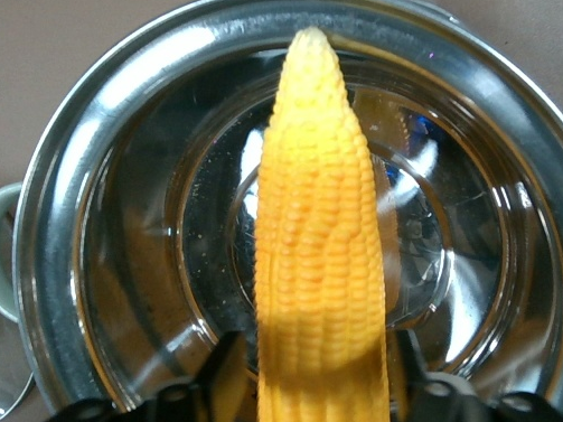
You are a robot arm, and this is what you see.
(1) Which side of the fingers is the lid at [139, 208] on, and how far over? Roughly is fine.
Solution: Left by 89 mm.
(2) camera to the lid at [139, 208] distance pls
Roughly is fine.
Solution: Around 208 mm.
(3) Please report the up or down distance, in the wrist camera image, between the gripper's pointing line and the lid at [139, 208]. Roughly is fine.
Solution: Up by 46 mm.
